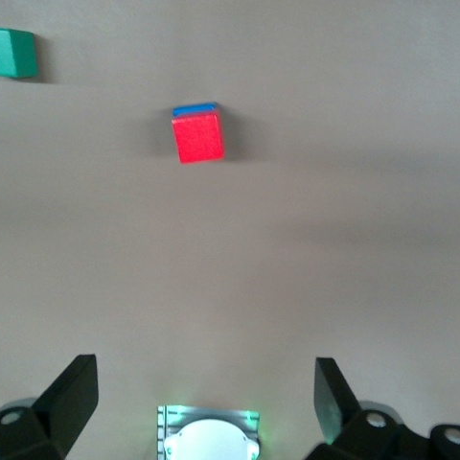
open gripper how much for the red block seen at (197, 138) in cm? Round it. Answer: 5
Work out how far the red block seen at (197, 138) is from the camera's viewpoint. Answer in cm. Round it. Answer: 41
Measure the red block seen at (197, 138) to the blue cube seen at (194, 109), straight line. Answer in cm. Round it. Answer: 5
